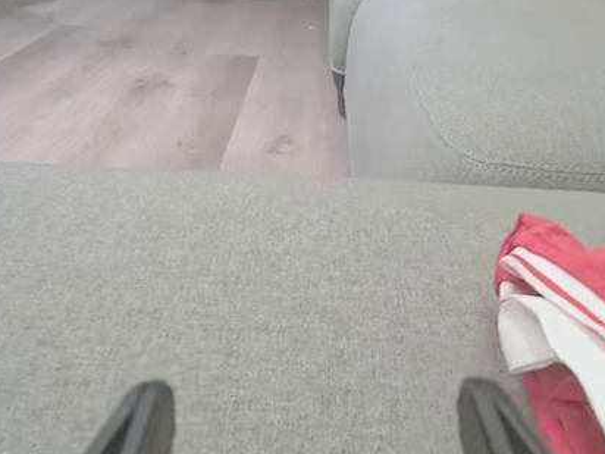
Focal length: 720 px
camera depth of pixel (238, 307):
27.2 centimeters
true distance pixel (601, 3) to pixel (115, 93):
118.7 centimeters
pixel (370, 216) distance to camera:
36.5 centimeters
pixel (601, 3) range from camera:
118.9 centimeters
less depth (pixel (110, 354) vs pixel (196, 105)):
pixel (110, 354)
